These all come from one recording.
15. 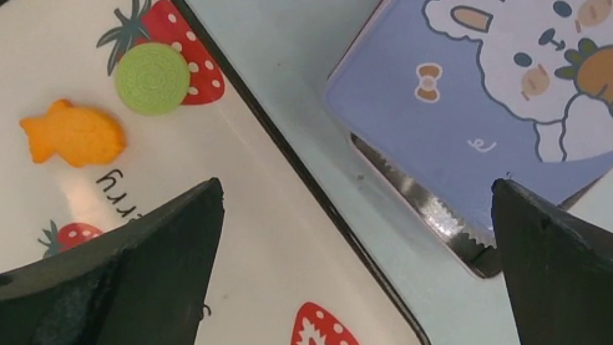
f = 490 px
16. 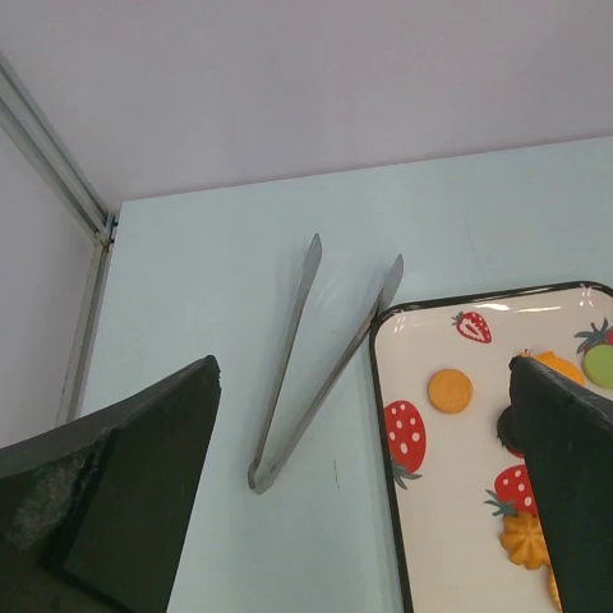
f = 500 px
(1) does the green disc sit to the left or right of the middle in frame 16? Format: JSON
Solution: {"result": "right"}
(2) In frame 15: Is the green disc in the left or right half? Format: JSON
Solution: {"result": "left"}
